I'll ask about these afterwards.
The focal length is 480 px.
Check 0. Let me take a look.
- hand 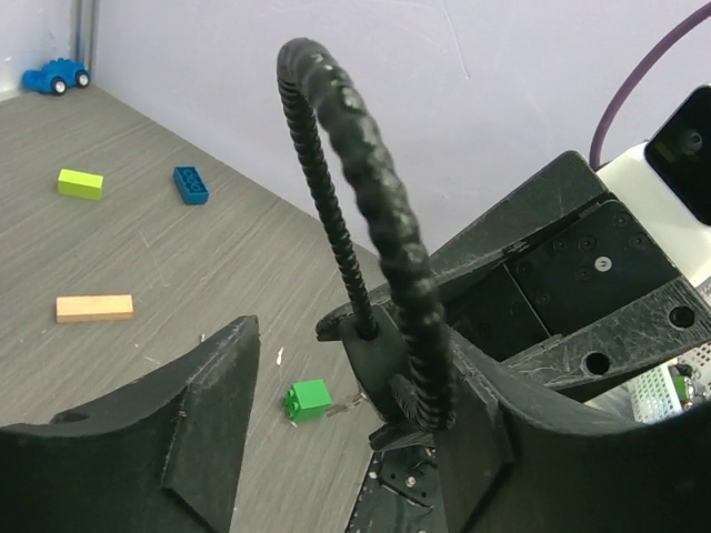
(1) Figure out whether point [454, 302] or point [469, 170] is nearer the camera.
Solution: point [454, 302]
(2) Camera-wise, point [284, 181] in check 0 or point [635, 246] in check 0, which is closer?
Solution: point [635, 246] in check 0
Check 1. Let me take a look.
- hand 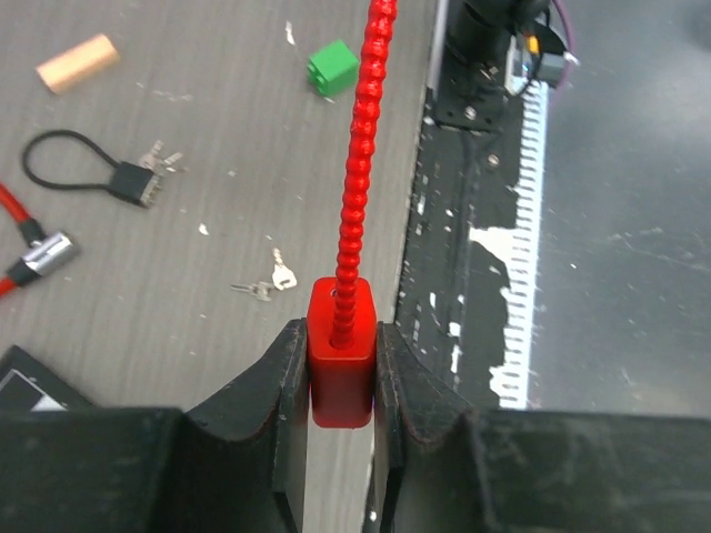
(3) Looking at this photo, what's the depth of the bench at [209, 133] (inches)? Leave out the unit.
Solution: 18.8
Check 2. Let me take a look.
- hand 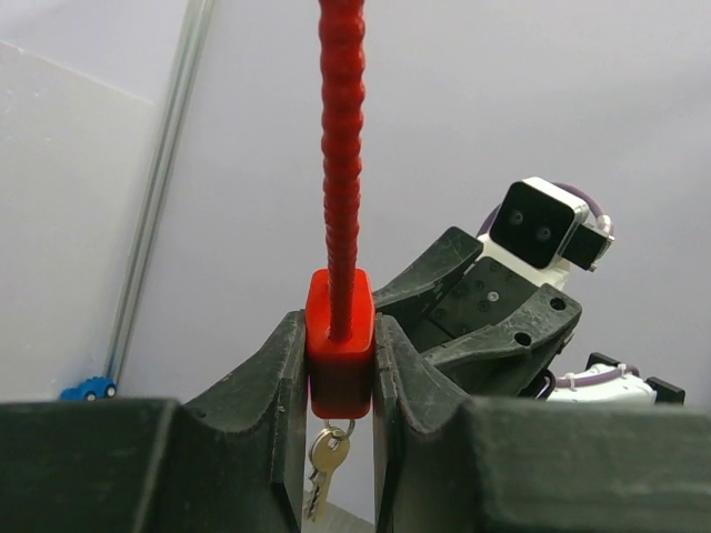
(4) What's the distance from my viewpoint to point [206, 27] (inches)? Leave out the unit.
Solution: 35.3
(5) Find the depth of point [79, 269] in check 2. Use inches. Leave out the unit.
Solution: 33.0
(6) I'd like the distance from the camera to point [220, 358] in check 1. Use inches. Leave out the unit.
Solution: 17.0
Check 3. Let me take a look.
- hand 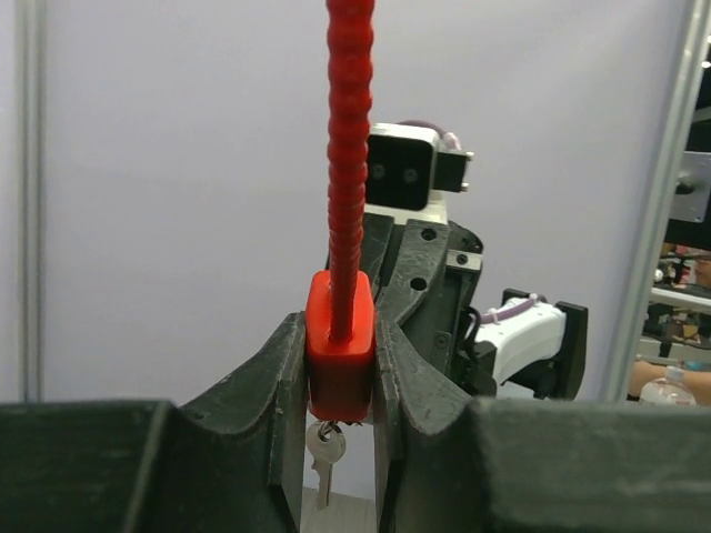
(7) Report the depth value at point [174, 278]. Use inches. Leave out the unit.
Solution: 32.7
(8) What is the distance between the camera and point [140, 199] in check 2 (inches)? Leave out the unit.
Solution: 36.4
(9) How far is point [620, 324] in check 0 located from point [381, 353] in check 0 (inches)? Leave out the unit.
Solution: 3.4
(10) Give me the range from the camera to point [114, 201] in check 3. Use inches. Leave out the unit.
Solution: 32.4
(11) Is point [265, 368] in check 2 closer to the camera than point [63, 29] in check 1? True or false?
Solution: True
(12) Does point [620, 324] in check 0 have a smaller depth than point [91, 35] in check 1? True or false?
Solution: True
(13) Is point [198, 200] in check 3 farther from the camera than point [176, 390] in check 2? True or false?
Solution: False
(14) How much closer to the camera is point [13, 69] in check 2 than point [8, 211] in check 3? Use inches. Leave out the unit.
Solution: 6.7
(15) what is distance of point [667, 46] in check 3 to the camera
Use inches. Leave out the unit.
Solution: 26.8
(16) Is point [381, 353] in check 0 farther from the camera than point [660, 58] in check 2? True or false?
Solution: False
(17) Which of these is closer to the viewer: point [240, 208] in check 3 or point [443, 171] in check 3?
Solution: point [443, 171] in check 3
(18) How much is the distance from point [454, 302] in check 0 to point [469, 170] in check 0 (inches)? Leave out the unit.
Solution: 21.2
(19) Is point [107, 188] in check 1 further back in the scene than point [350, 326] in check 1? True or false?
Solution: True
